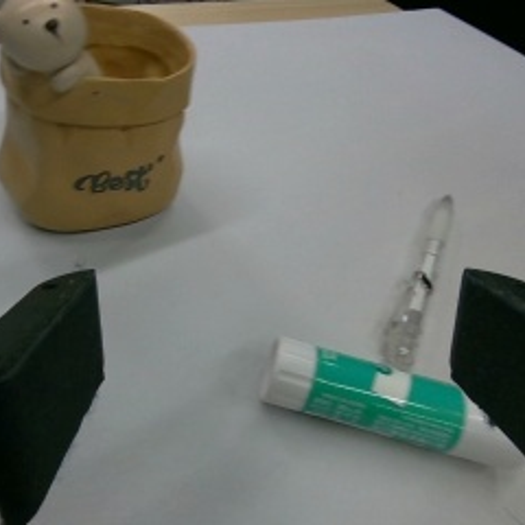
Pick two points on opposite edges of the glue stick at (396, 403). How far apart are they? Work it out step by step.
Physical size ~ 2.4 cm
Opposite edges: (387, 437), (405, 372)
Size in pixels = sqrt((405 - 387)**2 + (437 - 372)**2) = 67 px
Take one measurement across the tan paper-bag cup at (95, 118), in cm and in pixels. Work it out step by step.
Physical size ~ 6.8 cm
Opposite edges: (7, 115), (182, 122)
Size in pixels = sqrt((182 - 7)**2 + (122 - 115)**2) = 175 px
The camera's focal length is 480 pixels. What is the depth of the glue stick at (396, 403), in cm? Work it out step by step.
Depth = focal length * physical size / size in pixels = 480 * 2.4 / 67 = 17.2 cm
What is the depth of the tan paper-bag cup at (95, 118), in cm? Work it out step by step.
Depth = focal length * physical size / size in pixels = 480 * 6.8 / 175 = 18.7 cm
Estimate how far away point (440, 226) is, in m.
0.277
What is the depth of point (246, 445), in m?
0.169
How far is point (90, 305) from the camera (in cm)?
9.0
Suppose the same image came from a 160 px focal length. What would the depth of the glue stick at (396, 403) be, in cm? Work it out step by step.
Depth = focal length * physical size / size in pixels = 160 * 2.4 / 67 = 5.7 cm
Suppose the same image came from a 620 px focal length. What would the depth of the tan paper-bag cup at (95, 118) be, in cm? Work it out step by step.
Depth = focal length * physical size / size in pixels = 620 * 6.8 / 175 = 24.1 cm
